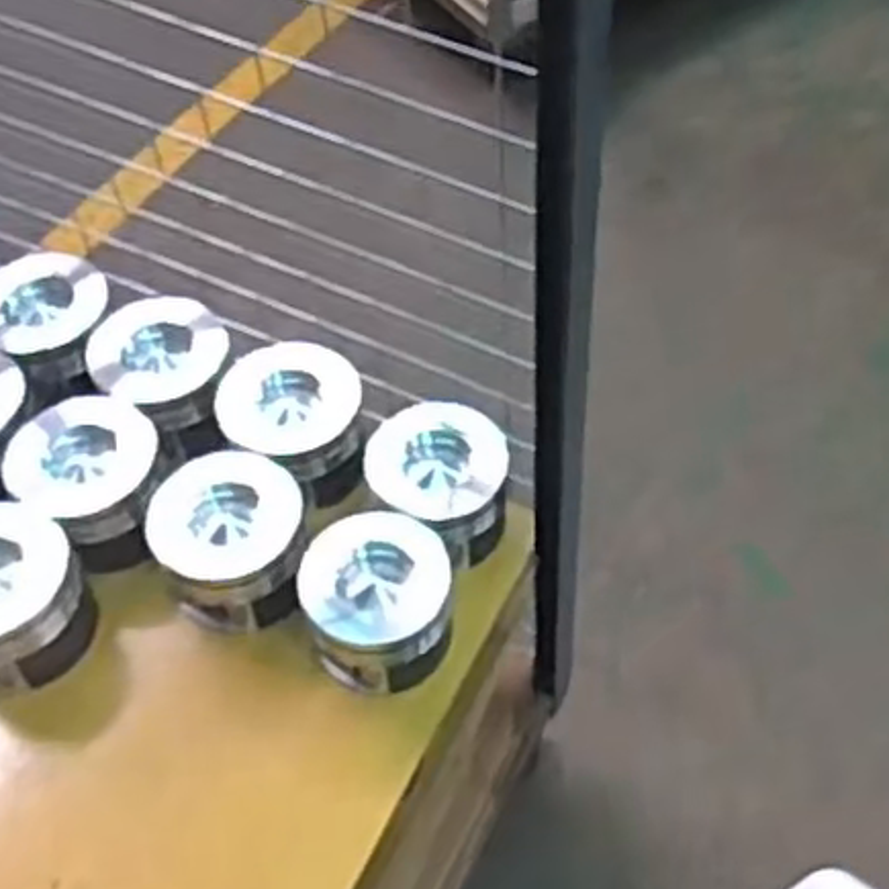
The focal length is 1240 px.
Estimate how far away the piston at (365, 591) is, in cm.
98.9
